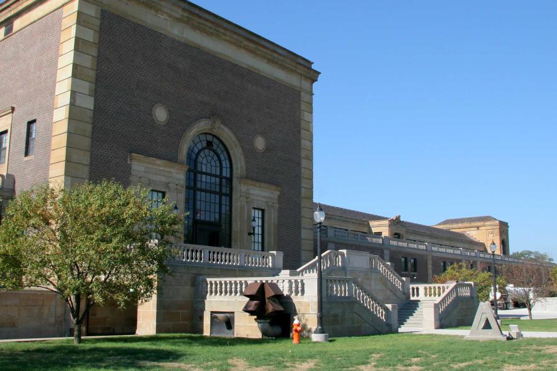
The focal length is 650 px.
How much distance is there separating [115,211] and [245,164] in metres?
16.9

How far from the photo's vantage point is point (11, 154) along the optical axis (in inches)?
1181

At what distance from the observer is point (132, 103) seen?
30.1 metres

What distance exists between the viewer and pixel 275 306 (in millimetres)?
22211

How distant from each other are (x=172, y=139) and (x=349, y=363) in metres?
19.2

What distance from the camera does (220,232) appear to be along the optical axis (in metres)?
34.0

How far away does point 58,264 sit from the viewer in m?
18.4

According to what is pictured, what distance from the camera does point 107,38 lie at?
97.1 feet

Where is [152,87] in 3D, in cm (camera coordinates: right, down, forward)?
(-608, -474, 3122)

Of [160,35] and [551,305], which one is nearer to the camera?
[160,35]

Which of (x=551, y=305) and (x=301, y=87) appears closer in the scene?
(x=301, y=87)

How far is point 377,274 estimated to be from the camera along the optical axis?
3337 centimetres

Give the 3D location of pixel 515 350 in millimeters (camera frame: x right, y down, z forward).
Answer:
(6471, 4519, 17844)

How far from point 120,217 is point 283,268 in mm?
16967

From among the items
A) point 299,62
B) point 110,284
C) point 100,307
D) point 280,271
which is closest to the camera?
point 110,284

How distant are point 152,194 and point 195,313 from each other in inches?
291

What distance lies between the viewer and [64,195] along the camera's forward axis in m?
19.3

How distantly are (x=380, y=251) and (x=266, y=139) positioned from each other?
2560cm

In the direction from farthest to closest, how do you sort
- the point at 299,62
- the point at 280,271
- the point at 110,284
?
the point at 299,62 → the point at 280,271 → the point at 110,284

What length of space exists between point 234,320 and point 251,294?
1911 millimetres

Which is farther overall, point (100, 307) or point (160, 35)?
point (160, 35)

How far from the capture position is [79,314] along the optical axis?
21.5 m

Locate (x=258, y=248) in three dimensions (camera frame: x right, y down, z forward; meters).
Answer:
(-1.10, 3.50, 35.78)
